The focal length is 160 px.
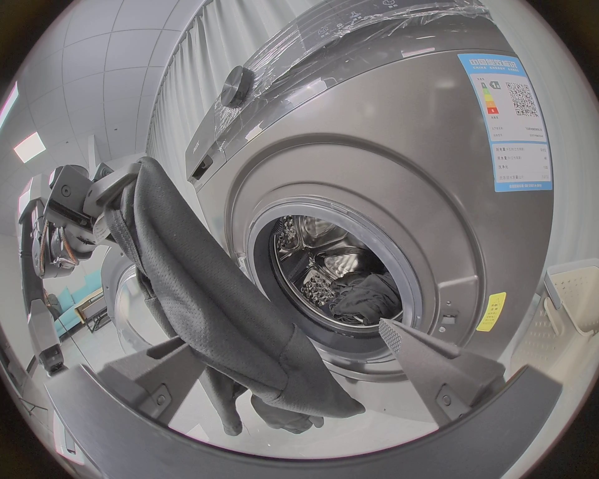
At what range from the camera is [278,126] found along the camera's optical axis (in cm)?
15.9

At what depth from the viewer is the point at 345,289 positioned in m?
0.426

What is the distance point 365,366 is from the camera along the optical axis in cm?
24.8

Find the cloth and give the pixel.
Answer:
(206, 299)

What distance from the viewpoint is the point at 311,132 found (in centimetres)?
14.4

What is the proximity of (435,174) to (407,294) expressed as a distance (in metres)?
0.124

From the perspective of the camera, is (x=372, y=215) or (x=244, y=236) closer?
(x=372, y=215)

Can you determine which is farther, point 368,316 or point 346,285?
point 346,285

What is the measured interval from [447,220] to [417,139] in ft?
0.230

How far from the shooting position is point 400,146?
106 mm

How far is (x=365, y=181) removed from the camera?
141 mm

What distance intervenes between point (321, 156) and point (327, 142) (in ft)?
0.055

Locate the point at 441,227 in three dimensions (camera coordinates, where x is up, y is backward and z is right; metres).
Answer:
(0.010, -0.113, 0.123)

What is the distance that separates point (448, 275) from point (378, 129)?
0.149 meters

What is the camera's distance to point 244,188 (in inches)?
9.83

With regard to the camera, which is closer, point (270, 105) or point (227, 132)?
point (270, 105)

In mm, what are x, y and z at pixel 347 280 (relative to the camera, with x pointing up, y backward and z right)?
(-118, -449, 136)

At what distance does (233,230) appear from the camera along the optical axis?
13.01 inches
